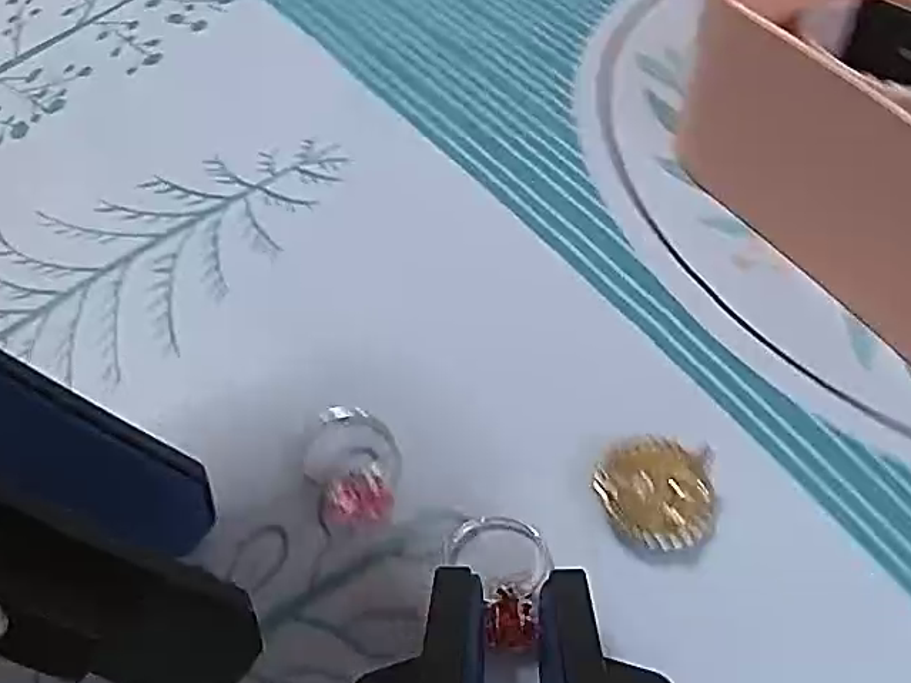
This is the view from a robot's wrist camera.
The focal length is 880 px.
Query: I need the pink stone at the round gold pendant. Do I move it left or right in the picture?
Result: Right.
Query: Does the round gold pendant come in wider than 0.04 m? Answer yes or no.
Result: No.
